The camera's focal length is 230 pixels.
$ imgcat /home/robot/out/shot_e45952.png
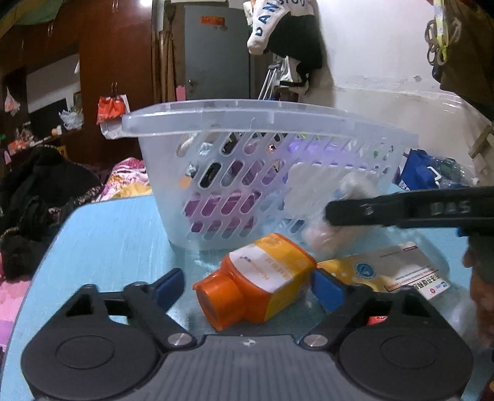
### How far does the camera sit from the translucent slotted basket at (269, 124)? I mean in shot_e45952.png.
14.8cm or so.

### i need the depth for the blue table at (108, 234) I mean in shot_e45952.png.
It's roughly 23.8cm from the lens.

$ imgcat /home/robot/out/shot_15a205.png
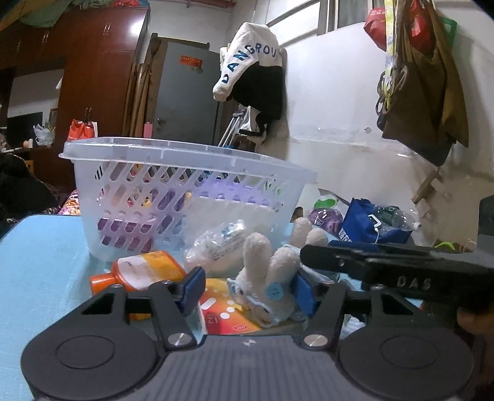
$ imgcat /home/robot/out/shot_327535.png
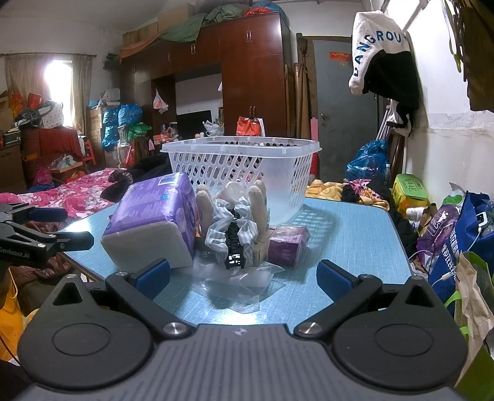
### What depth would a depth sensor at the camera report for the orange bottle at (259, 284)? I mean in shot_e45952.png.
The orange bottle at (259, 284) sits about 13.6cm away.

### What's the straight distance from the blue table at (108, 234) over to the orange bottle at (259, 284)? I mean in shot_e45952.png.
Roughly 20.2cm.

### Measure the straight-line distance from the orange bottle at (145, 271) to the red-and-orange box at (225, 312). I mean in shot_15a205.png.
Around 7.1cm, point to point.

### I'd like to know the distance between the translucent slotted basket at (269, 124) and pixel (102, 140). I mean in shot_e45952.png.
Approximately 248.2cm.

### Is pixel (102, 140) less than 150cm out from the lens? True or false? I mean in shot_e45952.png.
False.

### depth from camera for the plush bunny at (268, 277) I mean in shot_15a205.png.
It's about 15.1cm away.

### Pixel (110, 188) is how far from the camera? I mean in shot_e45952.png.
That's 91.4cm.

